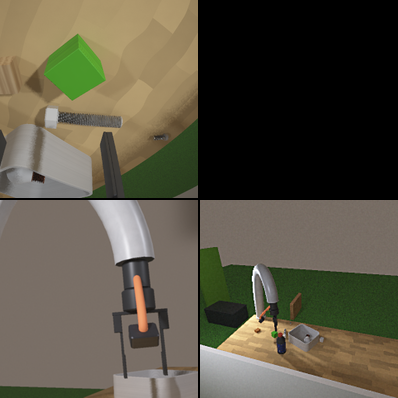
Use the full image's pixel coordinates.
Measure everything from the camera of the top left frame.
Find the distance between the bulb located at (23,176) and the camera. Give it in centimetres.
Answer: It's 25.5 cm away.
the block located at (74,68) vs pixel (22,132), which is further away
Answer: Farther: pixel (22,132)
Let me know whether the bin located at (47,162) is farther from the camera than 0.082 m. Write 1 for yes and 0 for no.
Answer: 1
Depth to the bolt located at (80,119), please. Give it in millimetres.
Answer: The camera is 192 mm from the bolt located at (80,119).
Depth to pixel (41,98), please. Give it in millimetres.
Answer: Depth: 184 mm.
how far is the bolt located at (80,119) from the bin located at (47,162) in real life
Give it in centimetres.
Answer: The distance is about 7.4 cm.
